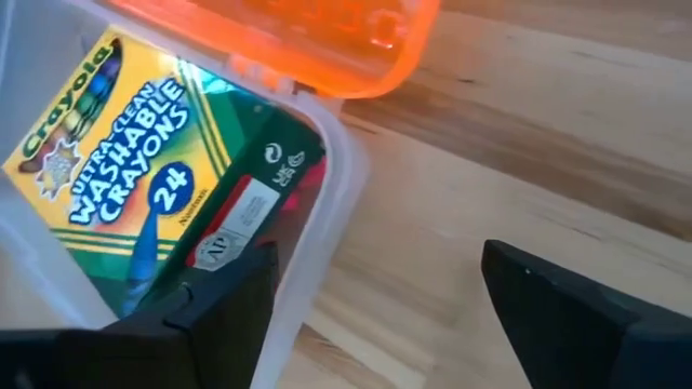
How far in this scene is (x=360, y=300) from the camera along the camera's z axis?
0.134m

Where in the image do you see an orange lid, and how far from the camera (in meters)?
(314, 43), 0.134 meters

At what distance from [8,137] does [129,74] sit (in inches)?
5.96

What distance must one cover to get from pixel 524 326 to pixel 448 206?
45mm

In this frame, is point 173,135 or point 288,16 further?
point 288,16

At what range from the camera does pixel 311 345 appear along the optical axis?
0.474 feet

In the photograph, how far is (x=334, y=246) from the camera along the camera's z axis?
0.136 meters

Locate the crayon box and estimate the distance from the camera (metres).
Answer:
[142,162], 0.105 metres

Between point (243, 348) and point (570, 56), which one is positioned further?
point (570, 56)

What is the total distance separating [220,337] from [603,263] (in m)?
0.104

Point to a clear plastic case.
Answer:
(323, 226)

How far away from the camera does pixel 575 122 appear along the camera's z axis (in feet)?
0.332

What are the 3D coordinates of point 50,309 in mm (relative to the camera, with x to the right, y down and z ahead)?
(-206, 78, 236)

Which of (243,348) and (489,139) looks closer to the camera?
(243,348)

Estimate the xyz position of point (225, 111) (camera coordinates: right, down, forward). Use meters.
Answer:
(-0.036, -0.024, 0.101)

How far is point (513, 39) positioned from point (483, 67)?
11 mm

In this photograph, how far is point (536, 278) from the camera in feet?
0.260

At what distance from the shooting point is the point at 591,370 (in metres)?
0.064

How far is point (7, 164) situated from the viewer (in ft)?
0.427

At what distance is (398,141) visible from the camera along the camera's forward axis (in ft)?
0.406
